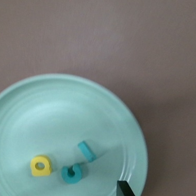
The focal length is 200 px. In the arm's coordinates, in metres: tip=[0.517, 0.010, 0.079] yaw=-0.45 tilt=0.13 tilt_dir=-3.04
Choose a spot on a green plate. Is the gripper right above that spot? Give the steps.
Green plate: pixel (2, 117)
Going straight down, the gripper lands at: (69, 150)
Error right in the image: about -0.078 m
Error up in the image: about 0.042 m
Image right, in the arm's axes = (cos(yaw), sin(yaw)) = (cos(-0.45), sin(-0.45)) = (0.900, -0.435)
Image up, in the arm's axes = (-sin(yaw), cos(yaw)) = (0.435, 0.900)
Move = error right * image right + error up * image up = -0.078 * (0.900, -0.435) + 0.042 * (0.435, 0.900) = (-0.052, 0.072) m
Target = tip + move = (0.517, 0.010) + (-0.052, 0.072) = (0.465, 0.082) m
Distance to move = sqrt((-0.052)^2 + 0.072^2) = 0.089 m
Lined up (within 0.02 m)? 0.089 >= 0.02, so no
